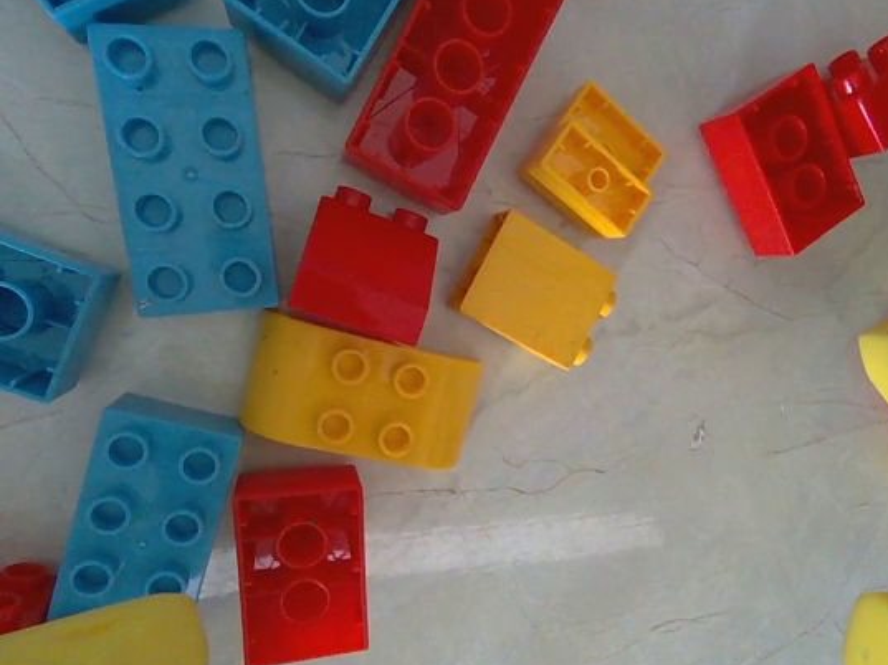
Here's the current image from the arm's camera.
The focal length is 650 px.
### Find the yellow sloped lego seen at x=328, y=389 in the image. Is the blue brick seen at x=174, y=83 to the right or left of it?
left

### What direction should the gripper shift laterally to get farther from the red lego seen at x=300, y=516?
right

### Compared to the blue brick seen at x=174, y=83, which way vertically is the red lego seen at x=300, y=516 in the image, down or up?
down

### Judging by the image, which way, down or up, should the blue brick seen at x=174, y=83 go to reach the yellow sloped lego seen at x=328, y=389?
down

